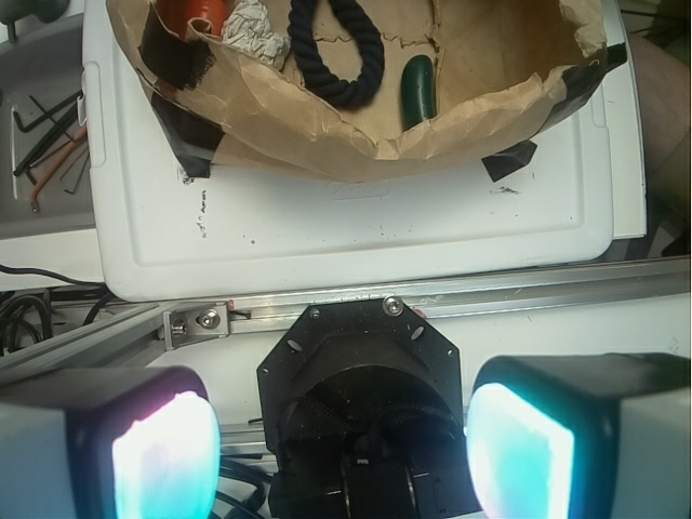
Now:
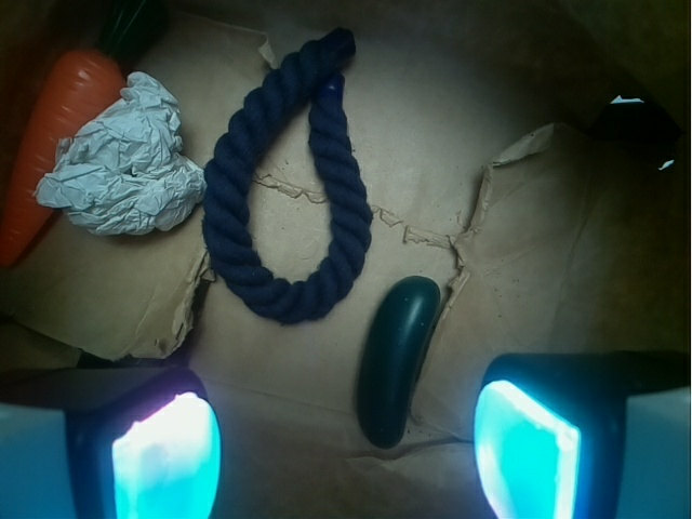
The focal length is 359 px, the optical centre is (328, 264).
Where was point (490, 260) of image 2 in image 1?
[453, 40]
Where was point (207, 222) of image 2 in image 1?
[297, 54]
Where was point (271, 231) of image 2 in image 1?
[327, 63]
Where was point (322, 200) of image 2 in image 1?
[349, 38]
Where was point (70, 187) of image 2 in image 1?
[234, 46]
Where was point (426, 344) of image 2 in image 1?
[432, 91]
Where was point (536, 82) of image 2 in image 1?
out of view
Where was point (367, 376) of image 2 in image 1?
[405, 116]
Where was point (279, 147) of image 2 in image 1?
[316, 17]
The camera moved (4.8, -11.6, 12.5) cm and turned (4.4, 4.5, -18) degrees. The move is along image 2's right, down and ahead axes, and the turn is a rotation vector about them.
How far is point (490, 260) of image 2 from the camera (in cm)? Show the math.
Same point in image 1: (453, 40)
Lens distortion: too large to triangulate
Estimated depth ≈ 16.2 cm
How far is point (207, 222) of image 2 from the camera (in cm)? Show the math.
Same point in image 1: (297, 54)
Lens distortion: small
With the camera's turn undone = (297, 54) rotated by (-4.4, -4.5, 18) degrees = (331, 85)
Shift in y = 85 − 222 = -137 px
Pixels from centre = 85 − 264 = -179 px
Depth = (focal length × move down − pixels from centre × move ahead) ÷ shift = (359 × (-11.6) − (-179) × 12.5) ÷ (-137) = (-4164.4 − (-2237.5)) ÷ (-137) = -1926.9 ÷ (-137) = 14.1 cm
